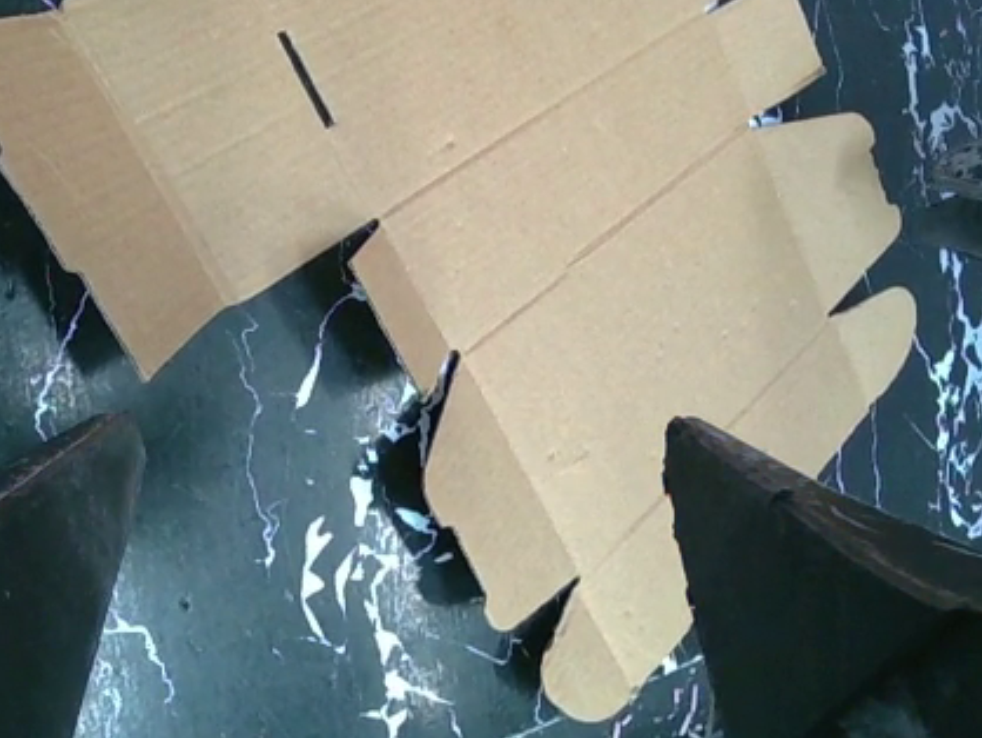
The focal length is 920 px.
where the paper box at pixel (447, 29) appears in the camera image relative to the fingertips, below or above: above
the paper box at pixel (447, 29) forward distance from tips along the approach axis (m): 0.18
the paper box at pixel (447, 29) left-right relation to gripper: right
